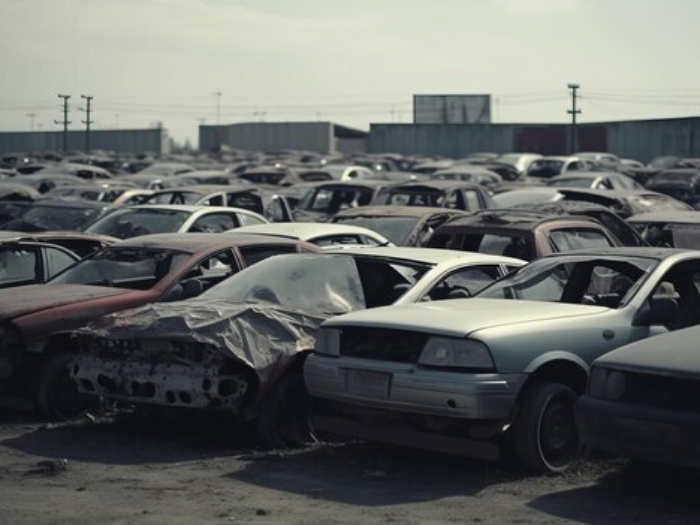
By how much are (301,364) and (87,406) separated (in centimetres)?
218

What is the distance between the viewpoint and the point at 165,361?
32.0 feet

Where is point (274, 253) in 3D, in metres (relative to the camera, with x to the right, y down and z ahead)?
(-0.71, -0.08, 12.50)

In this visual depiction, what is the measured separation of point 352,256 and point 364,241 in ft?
11.7

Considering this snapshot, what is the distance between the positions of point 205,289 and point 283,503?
3.94 meters

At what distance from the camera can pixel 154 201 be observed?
23661mm

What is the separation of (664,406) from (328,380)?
2415 mm

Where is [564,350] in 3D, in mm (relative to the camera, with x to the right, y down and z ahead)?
(1486, 611, 9105)

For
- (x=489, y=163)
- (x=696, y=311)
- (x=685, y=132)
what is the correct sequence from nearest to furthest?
(x=696, y=311) → (x=489, y=163) → (x=685, y=132)

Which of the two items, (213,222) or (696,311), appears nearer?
(696,311)

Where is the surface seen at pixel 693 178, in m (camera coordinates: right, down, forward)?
(9.39, -2.29, 35.89)

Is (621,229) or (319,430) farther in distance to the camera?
(621,229)

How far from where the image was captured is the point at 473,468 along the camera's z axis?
9.23 m

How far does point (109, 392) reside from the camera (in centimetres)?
1000

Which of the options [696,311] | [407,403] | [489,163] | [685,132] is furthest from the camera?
[685,132]

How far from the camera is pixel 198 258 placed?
11.7 meters

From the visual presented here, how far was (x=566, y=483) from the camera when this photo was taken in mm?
8755

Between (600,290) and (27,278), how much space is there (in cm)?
585

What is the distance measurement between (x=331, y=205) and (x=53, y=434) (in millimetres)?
15102

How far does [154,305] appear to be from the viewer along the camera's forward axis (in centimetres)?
1040

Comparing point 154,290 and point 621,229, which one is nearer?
point 154,290

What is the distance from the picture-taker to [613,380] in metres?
8.27

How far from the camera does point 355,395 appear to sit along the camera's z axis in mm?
9057
